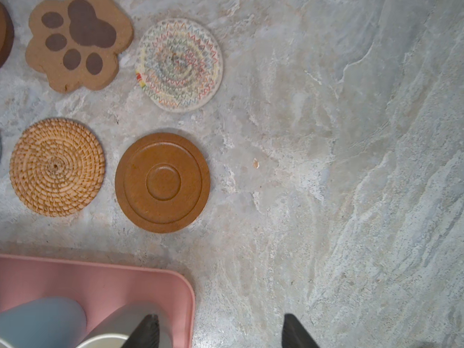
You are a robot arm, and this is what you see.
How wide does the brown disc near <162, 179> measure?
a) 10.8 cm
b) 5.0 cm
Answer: a
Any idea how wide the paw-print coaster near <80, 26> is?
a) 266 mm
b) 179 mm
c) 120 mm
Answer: c
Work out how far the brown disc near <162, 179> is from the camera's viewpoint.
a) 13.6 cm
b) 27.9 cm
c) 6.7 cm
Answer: b
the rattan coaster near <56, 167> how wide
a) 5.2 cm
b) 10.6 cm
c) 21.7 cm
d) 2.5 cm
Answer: b
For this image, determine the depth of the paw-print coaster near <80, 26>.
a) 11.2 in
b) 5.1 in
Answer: a
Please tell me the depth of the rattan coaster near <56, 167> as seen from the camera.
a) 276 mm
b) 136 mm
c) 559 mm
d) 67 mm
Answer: a
